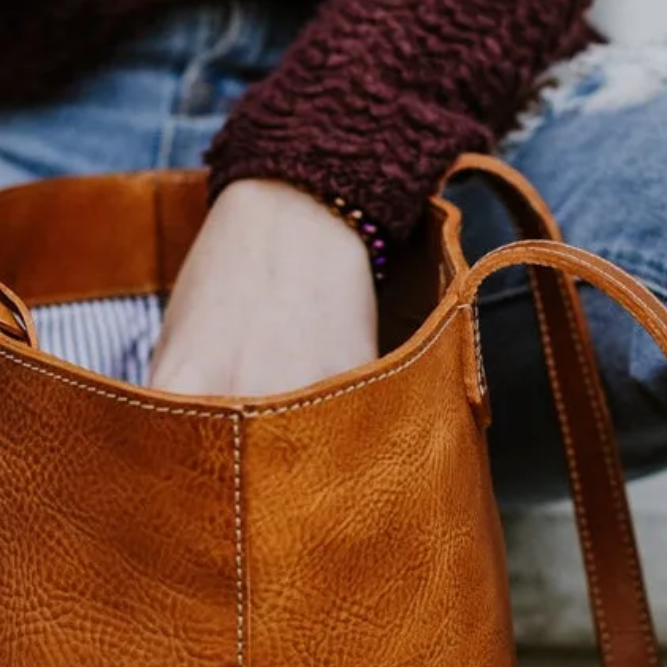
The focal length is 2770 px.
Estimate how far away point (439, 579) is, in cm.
78.7
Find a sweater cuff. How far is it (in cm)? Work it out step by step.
Pixel: (344, 154)
Endpoints: (214, 140), (485, 151)
Size in pixels = √((485 − 214)² + (151 − 140)²) = 271 px
Actual size ≈ 8.8 cm
Distance from the camera = focal length × actual size / size in pixels = 2770 × 8.8 / 271 = 89.9 cm
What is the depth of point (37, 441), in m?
0.773
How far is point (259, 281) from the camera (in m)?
0.872
